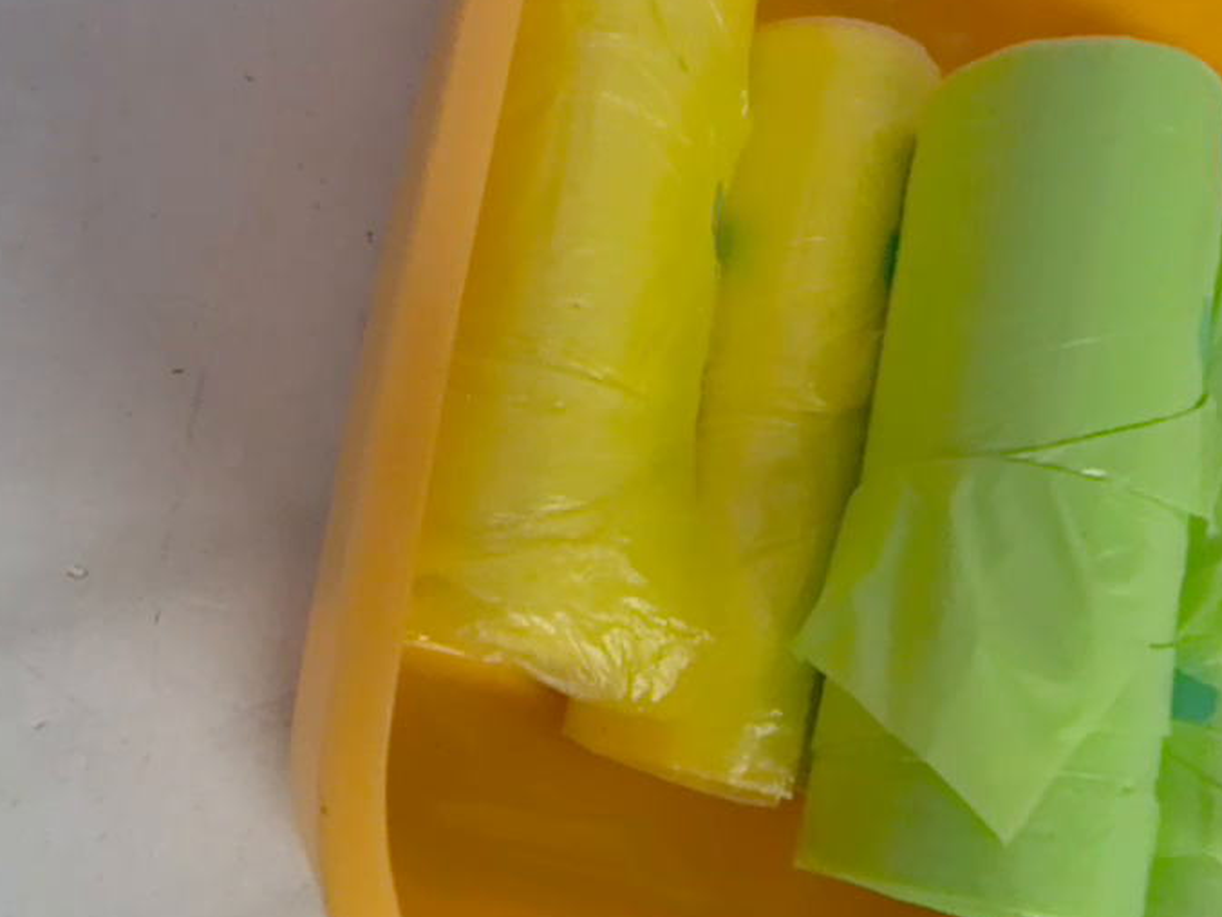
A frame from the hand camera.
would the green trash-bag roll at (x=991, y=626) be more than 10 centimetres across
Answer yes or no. no
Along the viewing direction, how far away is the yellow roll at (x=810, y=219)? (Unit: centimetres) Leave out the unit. 21.2
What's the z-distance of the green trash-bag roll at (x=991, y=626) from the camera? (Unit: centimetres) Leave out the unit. 16.7
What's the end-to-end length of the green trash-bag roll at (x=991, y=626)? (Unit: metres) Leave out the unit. 0.125
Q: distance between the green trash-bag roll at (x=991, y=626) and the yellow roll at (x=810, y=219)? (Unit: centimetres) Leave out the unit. 7.8
